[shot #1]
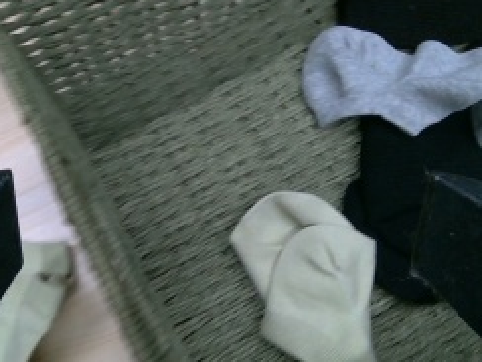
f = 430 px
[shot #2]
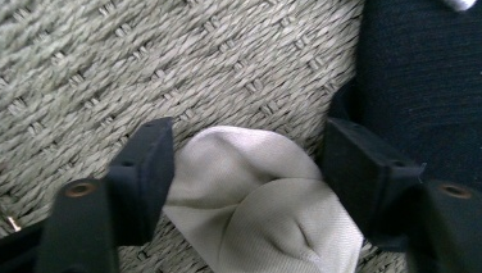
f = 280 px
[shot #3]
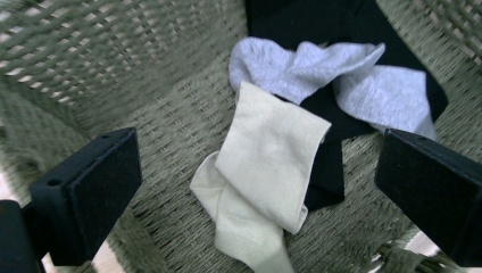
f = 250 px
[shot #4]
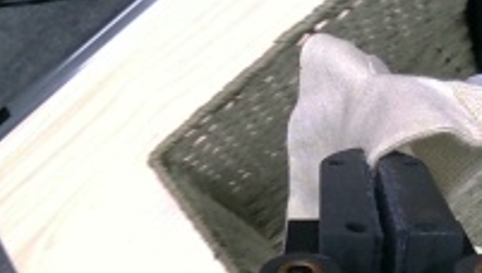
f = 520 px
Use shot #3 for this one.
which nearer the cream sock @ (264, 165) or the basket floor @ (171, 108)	The cream sock
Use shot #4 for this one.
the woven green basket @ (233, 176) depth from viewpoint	13.7 inches
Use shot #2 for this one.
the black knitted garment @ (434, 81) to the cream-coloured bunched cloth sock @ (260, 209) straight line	3.0 inches
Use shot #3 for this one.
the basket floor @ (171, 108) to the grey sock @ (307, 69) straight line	5.2 inches
